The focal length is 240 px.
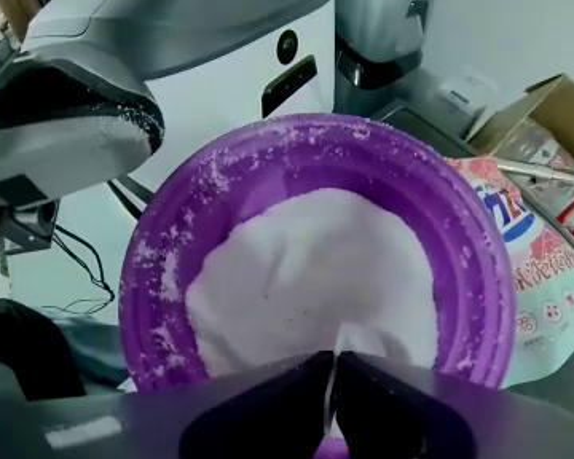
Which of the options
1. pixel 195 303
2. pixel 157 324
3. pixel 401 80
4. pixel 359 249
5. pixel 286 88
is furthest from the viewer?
pixel 401 80

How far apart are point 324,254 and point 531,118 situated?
33.45 inches

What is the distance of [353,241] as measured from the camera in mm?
153

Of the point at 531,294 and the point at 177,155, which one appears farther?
the point at 177,155

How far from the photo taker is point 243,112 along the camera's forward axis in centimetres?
34.0

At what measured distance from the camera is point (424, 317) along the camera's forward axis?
123 millimetres

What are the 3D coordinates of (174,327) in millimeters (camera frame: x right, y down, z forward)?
(-55, 46, 110)

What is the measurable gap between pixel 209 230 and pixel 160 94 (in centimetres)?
21.4

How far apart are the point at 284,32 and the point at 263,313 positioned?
369 mm

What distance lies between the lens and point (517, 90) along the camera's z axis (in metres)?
0.63

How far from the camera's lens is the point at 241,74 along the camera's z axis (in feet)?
0.97

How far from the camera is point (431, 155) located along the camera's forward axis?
103 mm

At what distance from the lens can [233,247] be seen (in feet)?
0.51

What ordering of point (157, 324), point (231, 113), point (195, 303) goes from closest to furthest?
point (157, 324) → point (195, 303) → point (231, 113)

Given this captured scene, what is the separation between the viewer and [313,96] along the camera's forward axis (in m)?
0.46

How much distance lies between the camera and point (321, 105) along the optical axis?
1.671 ft

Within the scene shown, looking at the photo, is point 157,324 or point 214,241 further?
point 214,241

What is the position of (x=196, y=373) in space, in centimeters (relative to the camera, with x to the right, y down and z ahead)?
(-4.6, 6.8, 10.6)

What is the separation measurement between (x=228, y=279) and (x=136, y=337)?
0.07 meters

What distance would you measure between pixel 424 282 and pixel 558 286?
0.17 metres

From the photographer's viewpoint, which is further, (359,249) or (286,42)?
(286,42)

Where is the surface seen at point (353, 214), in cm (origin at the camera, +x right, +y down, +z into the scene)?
(4.5, -1.1, 16.0)

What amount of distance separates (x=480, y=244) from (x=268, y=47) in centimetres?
35.4
